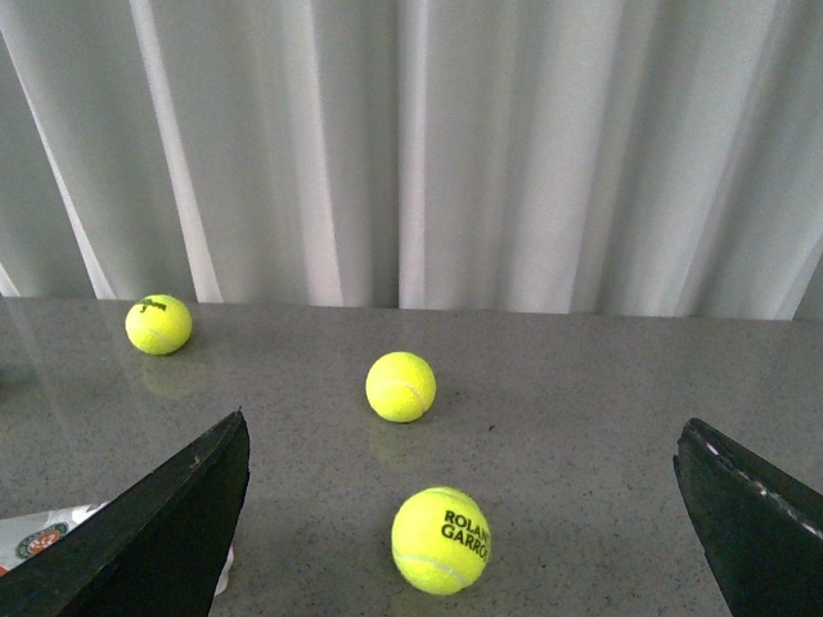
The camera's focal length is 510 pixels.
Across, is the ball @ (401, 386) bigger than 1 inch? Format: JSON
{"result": true}

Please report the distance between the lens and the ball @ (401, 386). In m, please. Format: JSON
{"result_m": 0.473}

